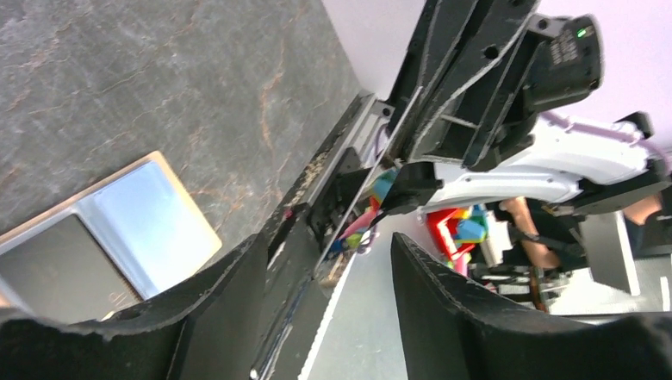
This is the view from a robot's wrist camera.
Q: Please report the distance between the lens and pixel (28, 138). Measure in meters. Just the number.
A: 0.241
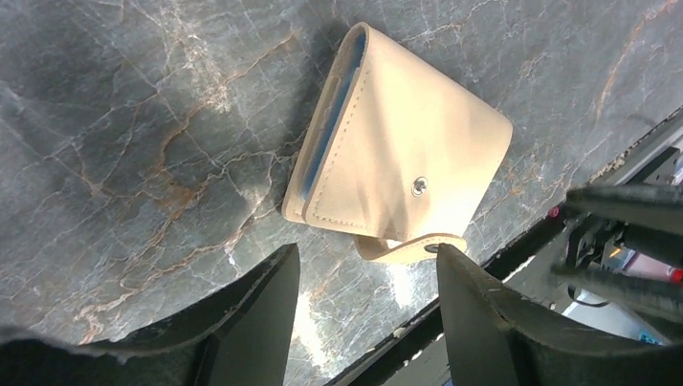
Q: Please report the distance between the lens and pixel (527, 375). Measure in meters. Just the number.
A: 0.063
